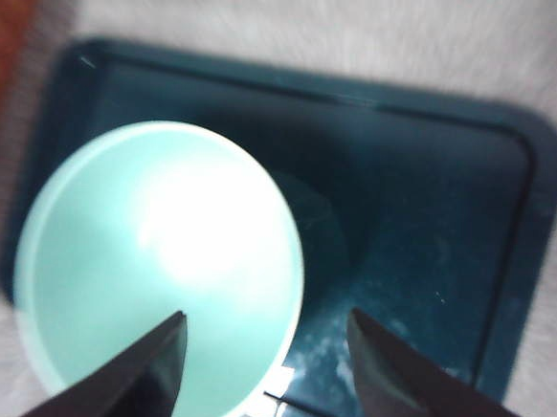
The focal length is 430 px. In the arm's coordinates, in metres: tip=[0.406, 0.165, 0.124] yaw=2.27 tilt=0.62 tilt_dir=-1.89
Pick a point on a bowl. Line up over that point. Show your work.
Bowl: pixel (157, 270)
Where the gripper would land: (300, 316)
Gap right in the image ≈ -0.087 m
Gap up in the image ≈ 0.017 m
Image right, in the arm's axes = (cos(yaw), sin(yaw)) = (cos(2.27), sin(2.27)) = (-0.644, 0.765)
Image up, in the arm's axes = (-sin(yaw), cos(yaw)) = (-0.765, -0.644)
Move = gap right · image right + gap up · image up = -0.087 · (-0.644, 0.765) + 0.017 · (-0.765, -0.644) = (0.043, -0.078) m
Target = tip + move = (0.406, 0.165) + (0.043, -0.078) = (0.449, 0.087) m
Length of the move = √(0.043² + (-0.078)²) = 0.089 m
Already lined up (within 0.02 m)? 0.089 ≥ 0.02, so no
